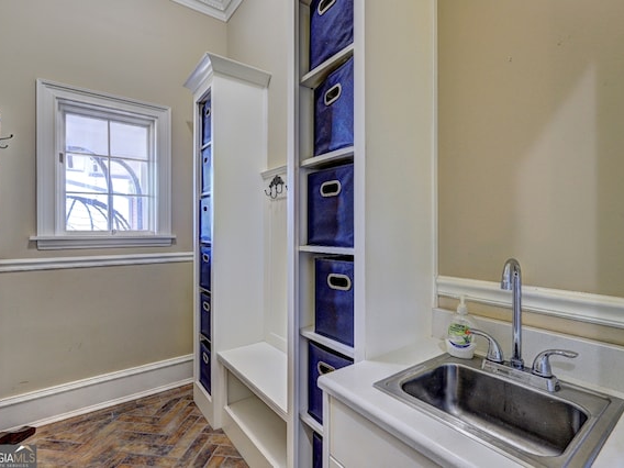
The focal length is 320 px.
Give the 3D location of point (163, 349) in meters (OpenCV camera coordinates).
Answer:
(-1.24, 0.97, 2.67)

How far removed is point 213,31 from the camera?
115 inches

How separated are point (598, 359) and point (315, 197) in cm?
106

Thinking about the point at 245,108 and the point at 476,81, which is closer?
the point at 476,81

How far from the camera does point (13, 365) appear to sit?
84.3 inches

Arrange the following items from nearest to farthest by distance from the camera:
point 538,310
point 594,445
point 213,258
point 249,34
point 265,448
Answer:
1. point 594,445
2. point 538,310
3. point 265,448
4. point 213,258
5. point 249,34

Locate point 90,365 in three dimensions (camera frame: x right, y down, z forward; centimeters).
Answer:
(-164, 97, 239)

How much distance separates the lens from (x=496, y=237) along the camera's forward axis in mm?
1165

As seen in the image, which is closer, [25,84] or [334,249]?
[334,249]

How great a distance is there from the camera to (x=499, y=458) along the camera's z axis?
2.03ft

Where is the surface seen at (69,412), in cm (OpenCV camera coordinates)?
(-171, 126, 228)

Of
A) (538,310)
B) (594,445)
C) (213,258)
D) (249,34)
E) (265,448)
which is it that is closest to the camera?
(594,445)

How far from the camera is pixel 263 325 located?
233 cm

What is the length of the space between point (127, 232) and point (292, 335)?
1893mm

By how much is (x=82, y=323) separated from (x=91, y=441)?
0.79m

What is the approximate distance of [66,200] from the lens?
2.34 meters

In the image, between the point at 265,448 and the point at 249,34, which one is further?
the point at 249,34

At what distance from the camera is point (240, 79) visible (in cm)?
221

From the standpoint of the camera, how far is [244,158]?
224 cm

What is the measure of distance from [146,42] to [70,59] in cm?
57

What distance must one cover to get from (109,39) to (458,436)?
3214mm

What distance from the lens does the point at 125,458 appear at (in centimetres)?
185

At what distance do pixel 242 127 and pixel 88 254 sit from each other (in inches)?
58.1
